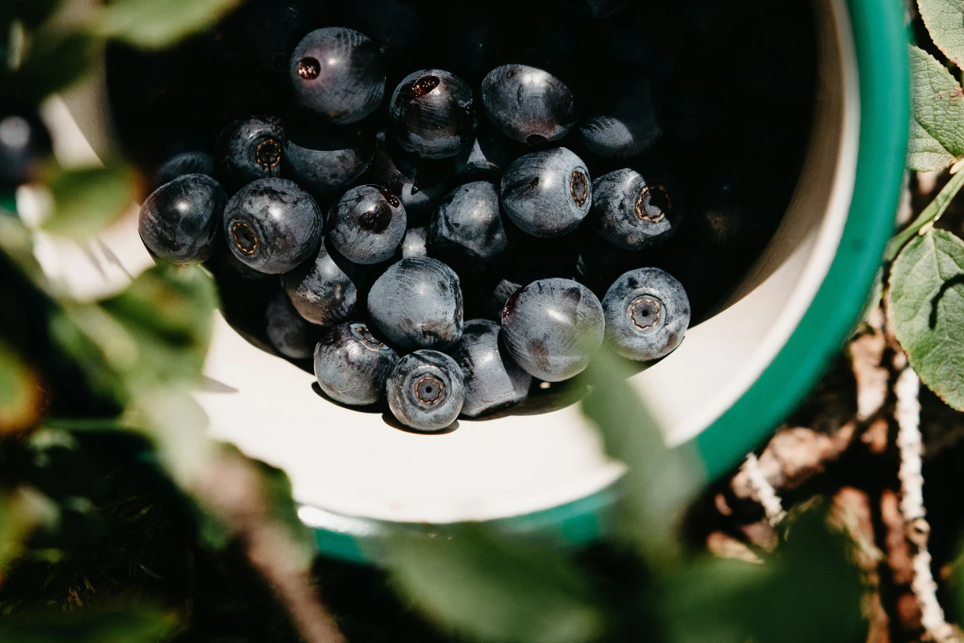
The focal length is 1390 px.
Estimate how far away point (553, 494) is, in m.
0.133
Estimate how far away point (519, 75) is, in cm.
15.4
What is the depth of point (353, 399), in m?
0.154
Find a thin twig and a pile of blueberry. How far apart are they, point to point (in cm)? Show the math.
Thin twig: pixel (918, 507), depth ≈ 17.3 cm
Pile of blueberry: pixel (424, 236), depth ≈ 16.5 cm
Gap in the image plane ≈ 7.0 cm
Depth gap = 17.3 − 16.5 = 0.8 cm
Total distance = √(gap in the image plane² + depth gap²) = √(7.0² + 0.8²) = 7.0 cm
